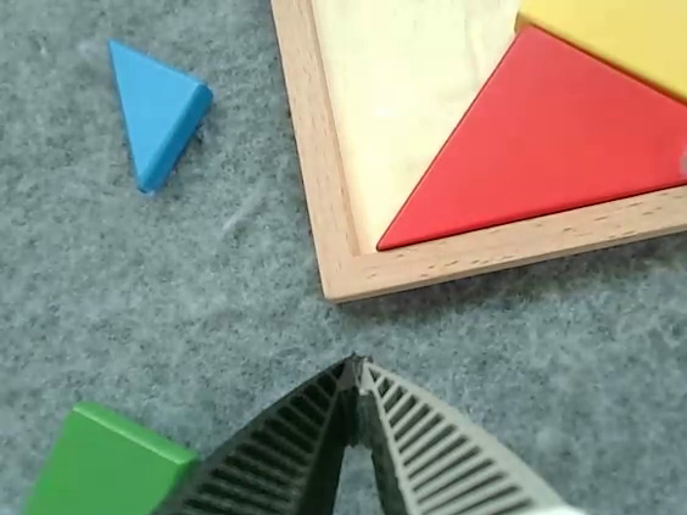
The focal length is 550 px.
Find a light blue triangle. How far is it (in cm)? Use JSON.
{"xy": [156, 108], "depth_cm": 15.0}
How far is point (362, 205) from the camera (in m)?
0.14
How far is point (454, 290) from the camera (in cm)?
13.8
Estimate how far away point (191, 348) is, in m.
0.15
